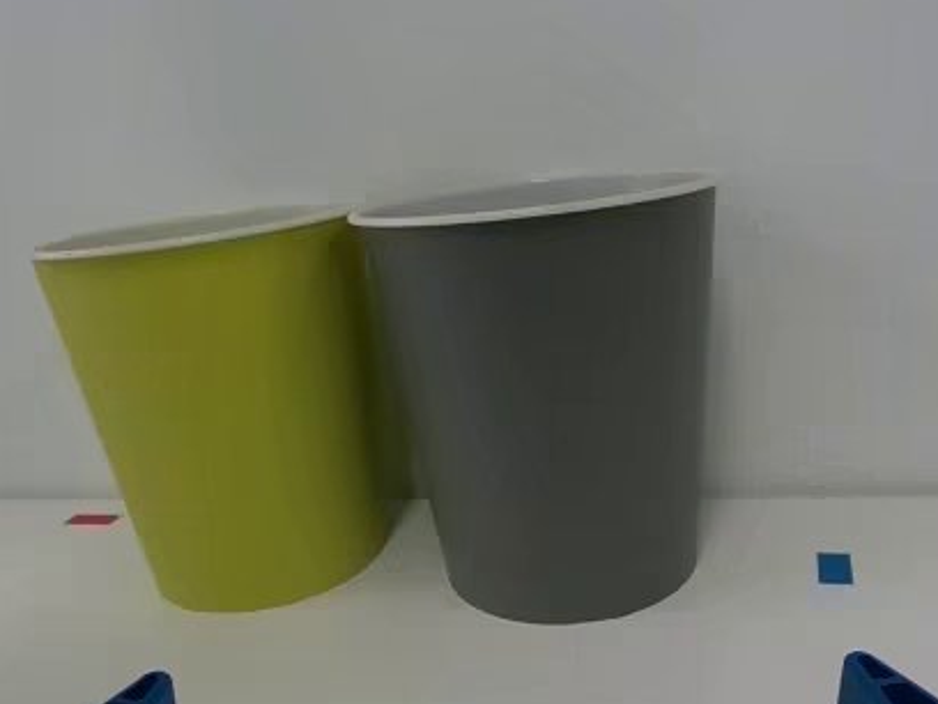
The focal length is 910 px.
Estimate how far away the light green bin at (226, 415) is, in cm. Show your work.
True size: about 16.8 cm
Edges: (100, 439), (376, 377)
Apparent size = sqrt((376 - 100)^2 + (439 - 377)^2) = 283 px
Distance from the camera = focal length * true size / apparent size = 910 * 16.8 / 283 = 54.0 cm
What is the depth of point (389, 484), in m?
0.679
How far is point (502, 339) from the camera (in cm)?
43.8
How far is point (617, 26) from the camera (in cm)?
54.5
